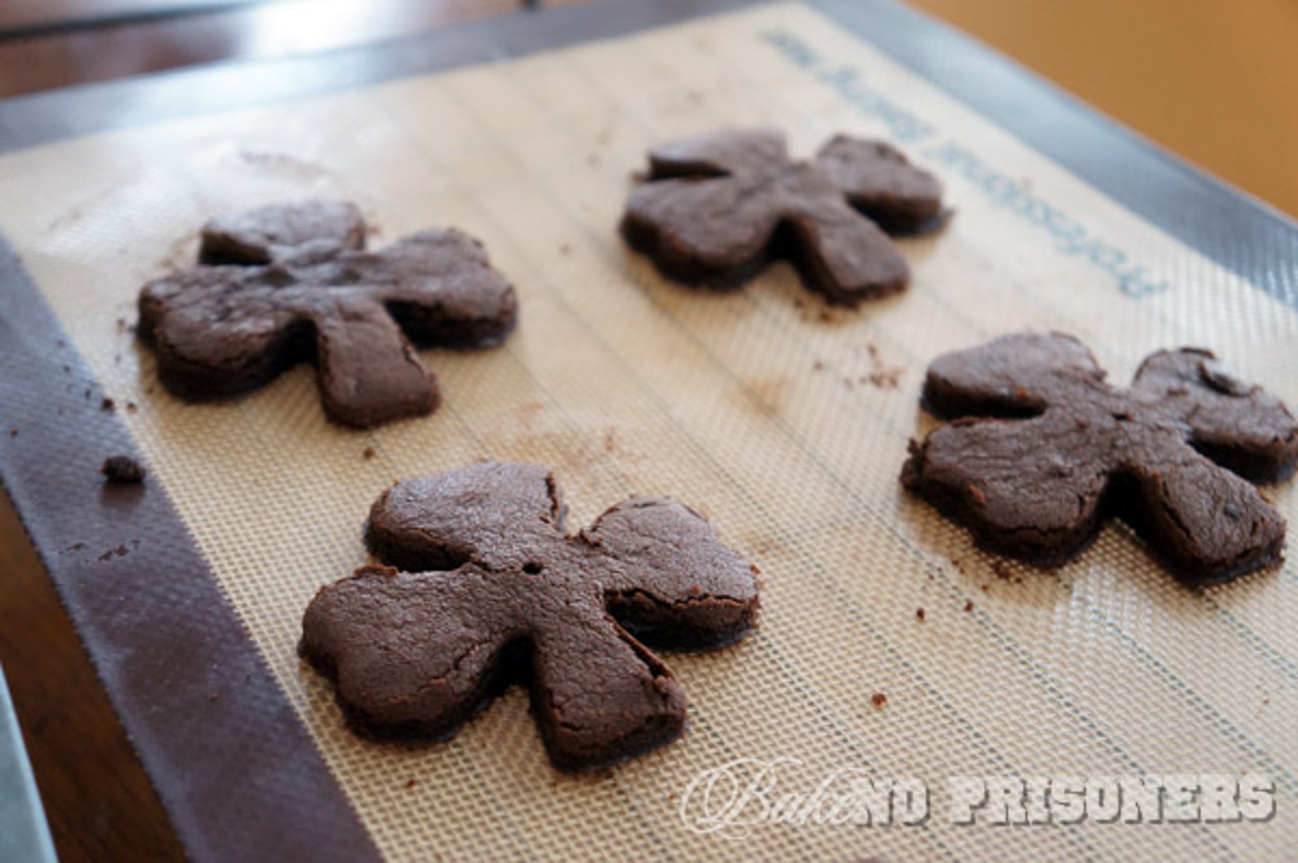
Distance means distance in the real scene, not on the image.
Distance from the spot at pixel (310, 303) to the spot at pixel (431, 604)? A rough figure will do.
Estimated: 8 cm.
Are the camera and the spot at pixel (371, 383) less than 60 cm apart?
yes
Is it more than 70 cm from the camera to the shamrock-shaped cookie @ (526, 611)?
no
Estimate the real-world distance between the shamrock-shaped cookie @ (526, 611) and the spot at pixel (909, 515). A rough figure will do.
8 cm or so.
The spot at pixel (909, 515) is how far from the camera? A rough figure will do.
It's roughly 38 cm from the lens.
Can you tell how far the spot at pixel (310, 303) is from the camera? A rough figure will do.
About 40 cm.
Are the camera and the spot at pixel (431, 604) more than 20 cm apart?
yes
